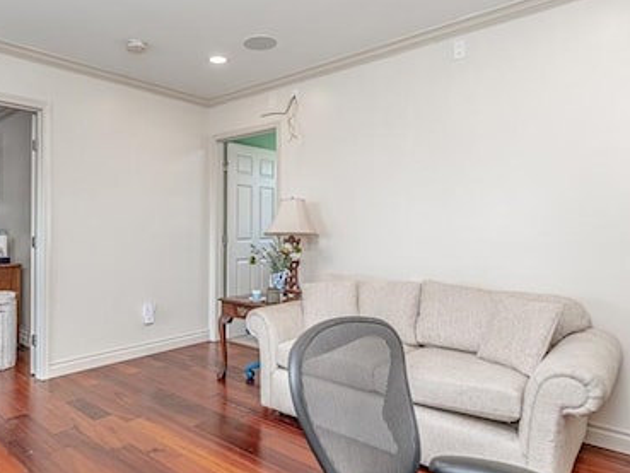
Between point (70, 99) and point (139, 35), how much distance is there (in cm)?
97

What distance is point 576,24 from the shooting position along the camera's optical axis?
2801 mm

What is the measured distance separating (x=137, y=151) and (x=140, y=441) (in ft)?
8.46

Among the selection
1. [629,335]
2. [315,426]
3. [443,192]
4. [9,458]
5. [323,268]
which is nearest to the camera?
[315,426]

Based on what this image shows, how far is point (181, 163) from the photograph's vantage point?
14.7 feet

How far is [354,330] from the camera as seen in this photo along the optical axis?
3.99ft

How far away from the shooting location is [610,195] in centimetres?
272

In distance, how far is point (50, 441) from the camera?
2385mm

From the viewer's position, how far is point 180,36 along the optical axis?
307 centimetres

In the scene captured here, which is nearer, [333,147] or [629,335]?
[629,335]

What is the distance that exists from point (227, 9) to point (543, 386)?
259cm

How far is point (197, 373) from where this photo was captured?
12.1 feet

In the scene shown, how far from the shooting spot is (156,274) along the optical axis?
4229mm

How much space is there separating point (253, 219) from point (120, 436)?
312 centimetres

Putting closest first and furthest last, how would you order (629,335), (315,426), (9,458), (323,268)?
(315,426), (9,458), (629,335), (323,268)

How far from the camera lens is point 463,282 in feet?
10.5

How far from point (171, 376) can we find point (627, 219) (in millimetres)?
3179

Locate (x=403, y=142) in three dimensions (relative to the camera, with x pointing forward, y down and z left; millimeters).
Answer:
(3445, -692, -619)

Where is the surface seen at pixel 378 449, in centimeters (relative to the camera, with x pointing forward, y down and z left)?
(116, 52, -14)

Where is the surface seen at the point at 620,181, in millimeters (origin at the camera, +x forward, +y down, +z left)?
(2696, -299, -1600)

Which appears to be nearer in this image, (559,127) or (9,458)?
(9,458)

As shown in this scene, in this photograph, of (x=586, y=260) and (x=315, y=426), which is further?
(x=586, y=260)

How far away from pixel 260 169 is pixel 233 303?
2299 mm
